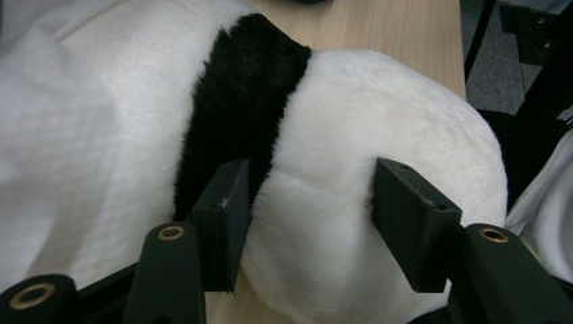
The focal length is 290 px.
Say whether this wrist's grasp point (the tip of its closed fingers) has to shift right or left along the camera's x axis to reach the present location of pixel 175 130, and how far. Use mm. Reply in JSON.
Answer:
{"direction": "left", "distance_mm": 53}

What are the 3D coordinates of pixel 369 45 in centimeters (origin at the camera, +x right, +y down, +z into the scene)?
(7.6, -10.7, 26.7)

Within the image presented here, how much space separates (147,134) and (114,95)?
0.061 feet

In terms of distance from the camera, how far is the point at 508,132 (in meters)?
0.359

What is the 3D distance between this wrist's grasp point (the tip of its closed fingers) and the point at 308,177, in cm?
2.3

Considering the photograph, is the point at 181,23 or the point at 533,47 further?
the point at 533,47

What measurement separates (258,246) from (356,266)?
0.106 feet

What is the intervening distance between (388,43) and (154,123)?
0.758ft

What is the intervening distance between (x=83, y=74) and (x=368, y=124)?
0.341 ft

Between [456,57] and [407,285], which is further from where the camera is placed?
[456,57]

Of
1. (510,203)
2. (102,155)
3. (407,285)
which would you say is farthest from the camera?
(510,203)

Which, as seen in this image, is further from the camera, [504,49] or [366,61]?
[504,49]

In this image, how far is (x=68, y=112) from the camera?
104mm

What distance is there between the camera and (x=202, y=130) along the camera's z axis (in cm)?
11.3

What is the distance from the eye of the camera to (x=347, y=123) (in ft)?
0.306

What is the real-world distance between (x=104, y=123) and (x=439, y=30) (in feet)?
0.950

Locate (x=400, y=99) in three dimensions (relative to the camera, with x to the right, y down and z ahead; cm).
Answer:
(3.8, -2.1, 9.9)

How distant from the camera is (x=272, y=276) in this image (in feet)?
0.323

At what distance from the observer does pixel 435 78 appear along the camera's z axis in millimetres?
247

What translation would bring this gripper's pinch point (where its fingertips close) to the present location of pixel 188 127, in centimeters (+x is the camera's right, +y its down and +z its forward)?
(-4.8, -2.1, 0.2)

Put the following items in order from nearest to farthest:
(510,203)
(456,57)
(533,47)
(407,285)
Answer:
(407,285)
(456,57)
(510,203)
(533,47)

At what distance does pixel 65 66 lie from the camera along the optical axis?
106 millimetres

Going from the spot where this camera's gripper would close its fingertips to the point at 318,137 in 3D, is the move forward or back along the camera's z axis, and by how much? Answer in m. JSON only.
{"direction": "back", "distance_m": 0.021}

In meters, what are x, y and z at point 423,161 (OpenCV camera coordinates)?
(0.044, 0.000, 0.093)

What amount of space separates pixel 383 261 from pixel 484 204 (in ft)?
0.129

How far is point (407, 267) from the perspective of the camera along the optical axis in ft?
0.239

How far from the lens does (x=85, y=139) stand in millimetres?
106
